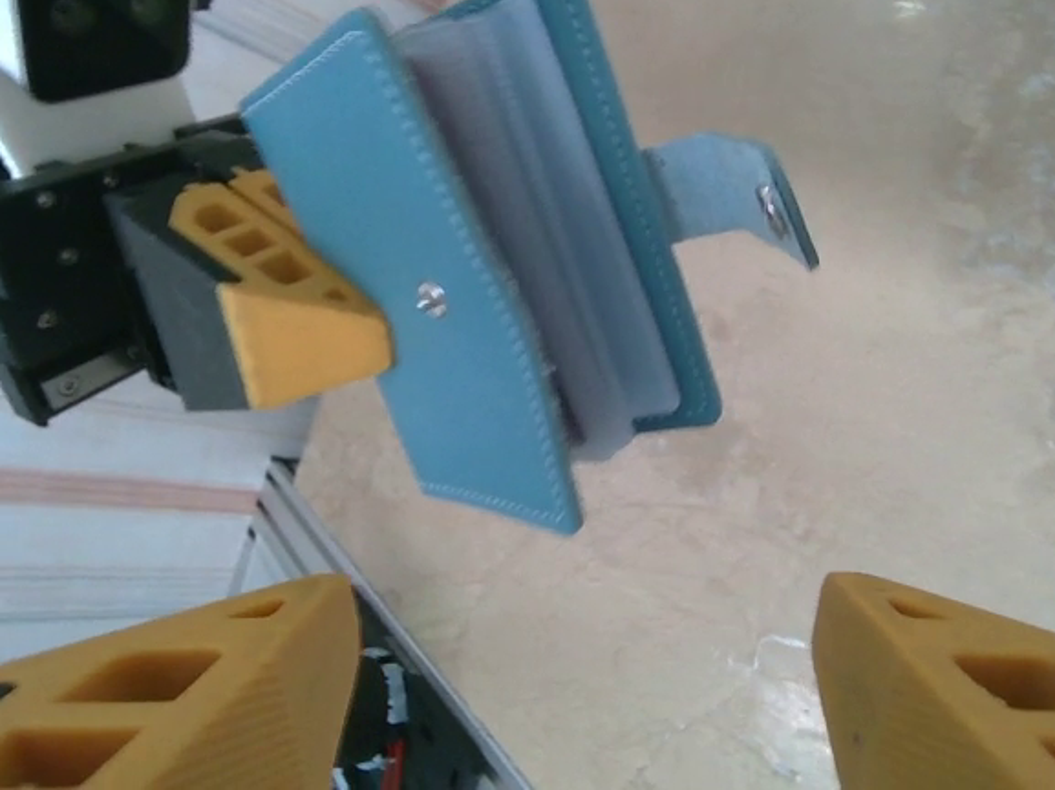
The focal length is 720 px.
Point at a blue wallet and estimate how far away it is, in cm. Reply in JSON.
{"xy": [458, 160], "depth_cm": 13.7}
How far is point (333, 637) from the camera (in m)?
0.088
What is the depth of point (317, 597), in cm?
8.4
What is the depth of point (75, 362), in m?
0.191
